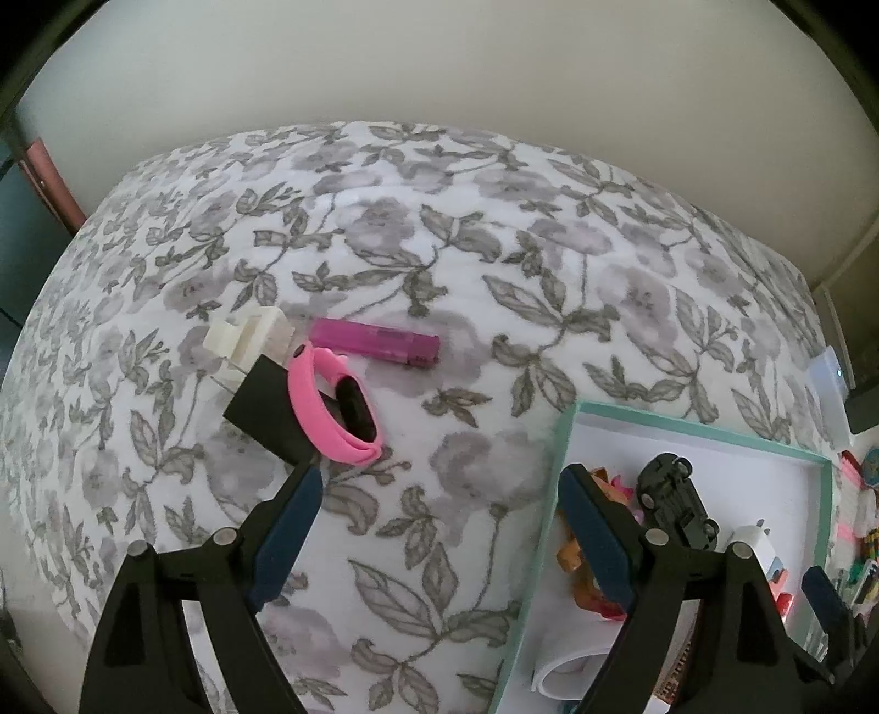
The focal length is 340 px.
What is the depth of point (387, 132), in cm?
31.8
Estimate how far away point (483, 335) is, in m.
0.209
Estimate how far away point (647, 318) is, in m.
0.213
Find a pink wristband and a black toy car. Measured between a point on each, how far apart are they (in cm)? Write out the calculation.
Pink wristband: pixel (324, 432), depth ≈ 14.7 cm
Black toy car: pixel (673, 507), depth ≈ 14.0 cm
Offset in the image plane ≈ 18.4 cm
Depth offset = 14.7 - 14.0 = 0.7 cm
Straight-line distance = sqrt(offset in the image plane^2 + depth offset^2) = sqrt(18.4^2 + 0.7^2) = 18.4 cm
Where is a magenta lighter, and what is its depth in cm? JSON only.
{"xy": [340, 335], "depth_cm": 20.3}
